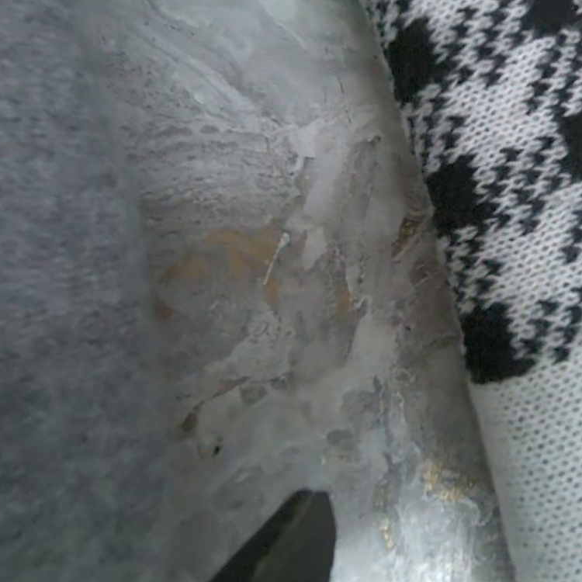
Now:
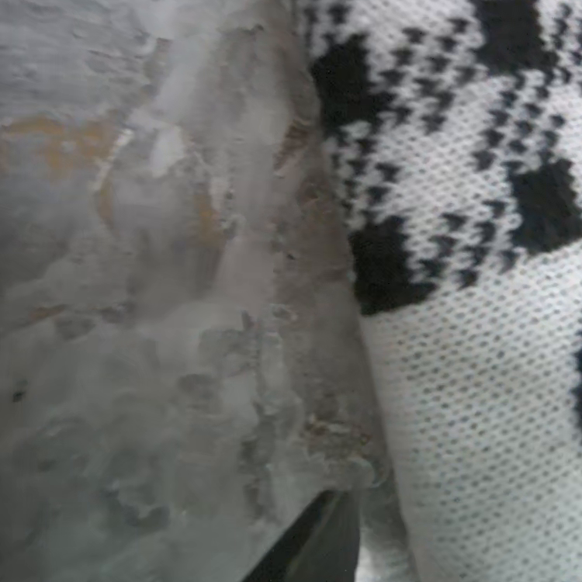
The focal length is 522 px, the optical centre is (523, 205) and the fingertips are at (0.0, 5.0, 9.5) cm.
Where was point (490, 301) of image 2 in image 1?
[580, 373]
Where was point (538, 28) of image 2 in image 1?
out of view
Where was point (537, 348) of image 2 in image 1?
out of view
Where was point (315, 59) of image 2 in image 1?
[430, 174]
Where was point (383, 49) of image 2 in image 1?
[486, 166]
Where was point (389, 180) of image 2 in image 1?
[493, 273]
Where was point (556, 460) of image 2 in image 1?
out of view
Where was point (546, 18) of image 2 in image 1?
out of view
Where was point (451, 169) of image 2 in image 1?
[544, 263]
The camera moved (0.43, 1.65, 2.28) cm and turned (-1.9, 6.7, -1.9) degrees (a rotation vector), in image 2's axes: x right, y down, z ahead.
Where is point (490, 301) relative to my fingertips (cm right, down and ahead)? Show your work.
Match in image 1: (580, 373)
Lens distortion: small, but non-square pixels can throw off triangulation
Estimated depth ~ 11.5 cm
Right of the camera = (x - centre x) * depth / focal length = (490 - 523) * 11.5 / 522 = -0.7 cm
Down from the camera = (y - centre y) * depth / focal length = (301 - 205) * 11.5 / 522 = 2.1 cm
Offset = (right, down, depth) - fingertips = (-0.7, 2.1, 11.5) - (0.0, 5.0, 9.5) = (-0.7, -2.9, 2.0) cm
Is that point where the fingertips would close? no
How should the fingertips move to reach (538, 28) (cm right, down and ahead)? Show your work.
Match in image 1: out of view, so can't triangulate
Estimated depth ~ 12.9 cm
Right of the camera ~ 0.4 cm
Down from the camera ~ -4.1 cm
Offset = (right, down, depth) - fingertips = (0.4, -4.1, 12.9) - (0.0, 5.0, 9.5) = (0.4, -9.1, 3.4) cm
Is that point where the fingertips would close? no
